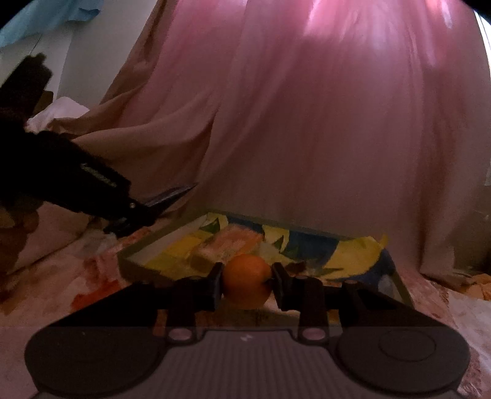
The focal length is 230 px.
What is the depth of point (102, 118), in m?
0.416
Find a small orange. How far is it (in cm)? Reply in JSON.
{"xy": [246, 275], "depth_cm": 11.7}
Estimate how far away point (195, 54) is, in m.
0.439
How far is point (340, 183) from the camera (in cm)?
43.8
